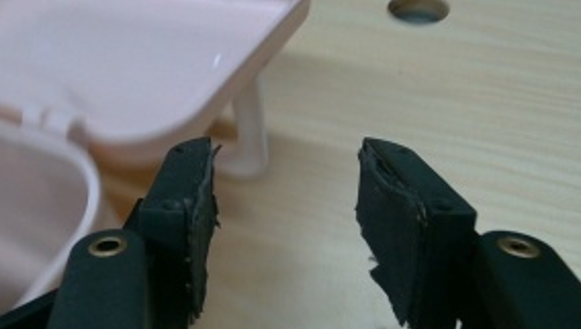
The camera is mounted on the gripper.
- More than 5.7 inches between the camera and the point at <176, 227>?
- no
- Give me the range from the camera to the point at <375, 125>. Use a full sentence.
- The point at <375, 125> appears at a camera distance of 11.7 inches.
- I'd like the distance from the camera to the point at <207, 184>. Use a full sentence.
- The camera sees the point at <207, 184> at a depth of 3.3 inches.
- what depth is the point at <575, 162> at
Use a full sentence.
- The point at <575, 162> is at a depth of 10.6 inches.
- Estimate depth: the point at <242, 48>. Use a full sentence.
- From the viewpoint of this photo, the point at <242, 48> is 8.9 inches away.
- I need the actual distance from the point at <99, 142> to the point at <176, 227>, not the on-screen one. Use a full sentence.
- The distance separating the point at <99, 142> and the point at <176, 227> is roughly 3.9 inches.
